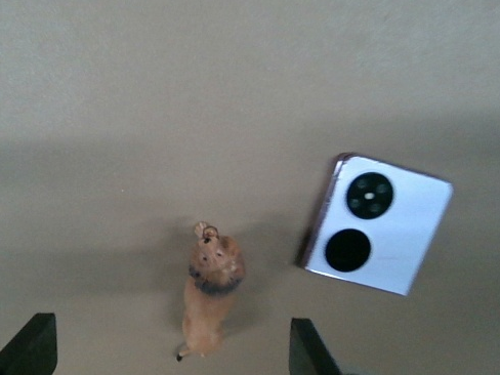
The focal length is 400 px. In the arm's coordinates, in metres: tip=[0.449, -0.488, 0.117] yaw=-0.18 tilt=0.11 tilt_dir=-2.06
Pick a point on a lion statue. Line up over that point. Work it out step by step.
Lion statue: pixel (211, 294)
Where the gripper would land: (190, 244)
Gap right in the picture ≈ 0.016 m
Gap up in the picture ≈ -0.008 m
Picture right, in the arm's axes = (cos(yaw), sin(yaw)) = (cos(-0.18), sin(-0.18)) = (0.984, -0.179)
Picture up, in the arm's axes = (-sin(yaw), cos(yaw)) = (0.179, 0.984)
Move = gap right × picture right + gap up × picture up = 0.016 × (0.984, -0.179) + (-0.008) × (0.179, 0.984) = (0.014, -0.011) m
New position = tip + move = (0.449, -0.488) + (0.014, -0.011) = (0.463, -0.499) m
Length of the move = √(0.014² + (-0.011)²) = 0.018 m
Lined up before moving (within 0.02 m)? 0.018 < 0.02, so yes
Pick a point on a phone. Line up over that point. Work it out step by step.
Phone: pixel (375, 238)
Where the gripper would land: (190, 244)
Gap right in the picture ≈ 0.125 m
Gap up in the picture ≈ 0.007 m
Picture right, in the arm's axes = (cos(yaw), sin(yaw)) = (cos(-0.18), sin(-0.18)) = (0.984, -0.179)
Picture up, in the arm's axes = (-sin(yaw), cos(yaw)) = (0.179, 0.984)
Move = gap right × picture right + gap up × picture up = 0.125 × (0.984, -0.179) + 0.007 × (0.179, 0.984) = (0.124, -0.015) m
New position = tip + move = (0.449, -0.488) + (0.124, -0.015) = (0.573, -0.503) m
Length of the move = √(0.124² + (-0.015)²) = 0.125 m
Lined up before moving (within 0.02 m)? 0.125 ≥ 0.02, so no
